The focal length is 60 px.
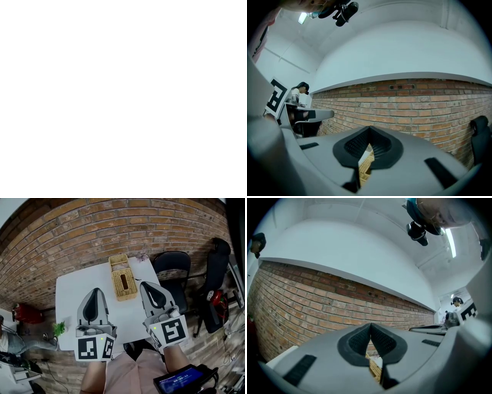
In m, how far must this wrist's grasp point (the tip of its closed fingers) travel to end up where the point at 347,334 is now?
0.058

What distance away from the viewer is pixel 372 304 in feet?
1.833

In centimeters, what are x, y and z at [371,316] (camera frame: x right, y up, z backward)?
(1.4, -20.2, -51.6)

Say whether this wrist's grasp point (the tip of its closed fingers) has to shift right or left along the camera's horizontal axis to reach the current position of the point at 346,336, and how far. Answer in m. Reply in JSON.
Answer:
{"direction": "left", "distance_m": 0.036}

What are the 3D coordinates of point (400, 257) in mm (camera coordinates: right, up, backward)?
(550, 680, -874)

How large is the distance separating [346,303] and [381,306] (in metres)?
0.347

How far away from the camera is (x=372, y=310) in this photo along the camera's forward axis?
53.9 cm

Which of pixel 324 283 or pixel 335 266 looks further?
pixel 324 283

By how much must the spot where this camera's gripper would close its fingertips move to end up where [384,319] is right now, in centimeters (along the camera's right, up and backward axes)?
(14.8, -19.8, -45.7)

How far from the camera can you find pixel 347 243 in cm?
47.3

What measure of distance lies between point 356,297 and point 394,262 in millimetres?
728

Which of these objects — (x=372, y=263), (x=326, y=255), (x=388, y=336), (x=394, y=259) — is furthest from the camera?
(x=394, y=259)

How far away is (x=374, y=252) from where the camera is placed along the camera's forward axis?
601 mm

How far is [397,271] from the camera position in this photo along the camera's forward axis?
27.25 inches

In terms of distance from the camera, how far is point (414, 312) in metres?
0.858

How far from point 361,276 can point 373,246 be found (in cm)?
54.4

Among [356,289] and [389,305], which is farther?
[389,305]

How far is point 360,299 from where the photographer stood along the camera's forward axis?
1.722 feet

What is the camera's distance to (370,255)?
559mm

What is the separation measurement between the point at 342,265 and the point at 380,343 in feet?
1.622

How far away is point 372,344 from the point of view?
0.431 m

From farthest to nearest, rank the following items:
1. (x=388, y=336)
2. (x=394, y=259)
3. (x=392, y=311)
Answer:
(x=394, y=259) → (x=392, y=311) → (x=388, y=336)

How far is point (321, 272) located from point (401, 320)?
3.418ft

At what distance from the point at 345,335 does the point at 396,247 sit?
158.2cm

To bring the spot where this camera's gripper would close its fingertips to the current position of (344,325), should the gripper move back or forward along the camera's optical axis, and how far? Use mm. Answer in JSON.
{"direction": "forward", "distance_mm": 291}

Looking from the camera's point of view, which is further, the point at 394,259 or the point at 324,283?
the point at 394,259

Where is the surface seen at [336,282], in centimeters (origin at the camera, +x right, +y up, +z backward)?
(-30.3, 11.5, -47.1)
